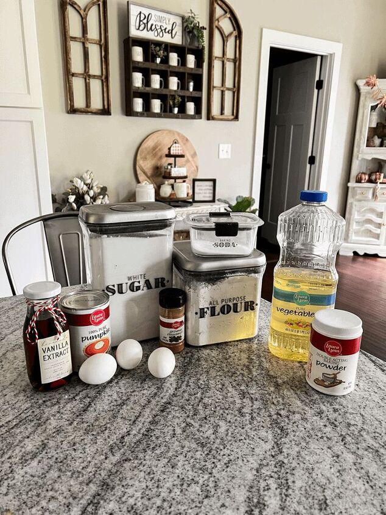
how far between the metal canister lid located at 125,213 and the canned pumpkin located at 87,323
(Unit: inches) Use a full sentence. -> The 3D distance between the metal canister lid located at 125,213 and the canned pumpkin located at 87,323 comes to 6.9 inches.
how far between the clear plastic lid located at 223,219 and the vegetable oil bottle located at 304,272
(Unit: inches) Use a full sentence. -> The 3D distance between the clear plastic lid located at 223,219 and the vegetable oil bottle located at 304,272 comes to 6.5 inches.
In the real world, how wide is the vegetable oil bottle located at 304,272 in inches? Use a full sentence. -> The vegetable oil bottle located at 304,272 is roughly 3.9 inches across.
